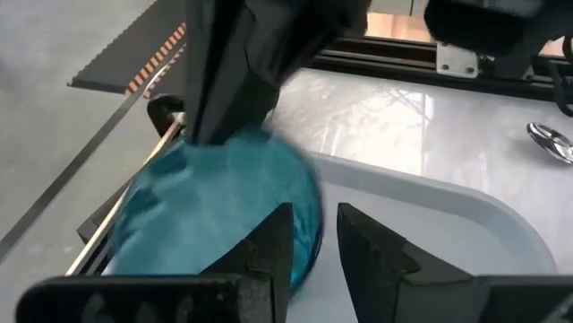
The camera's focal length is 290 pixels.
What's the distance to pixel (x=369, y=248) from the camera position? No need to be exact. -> about 7 cm
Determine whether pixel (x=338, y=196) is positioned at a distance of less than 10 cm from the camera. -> no
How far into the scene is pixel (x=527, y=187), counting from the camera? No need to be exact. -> about 28 cm
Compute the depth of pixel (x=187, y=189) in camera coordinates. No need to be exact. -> about 13 cm
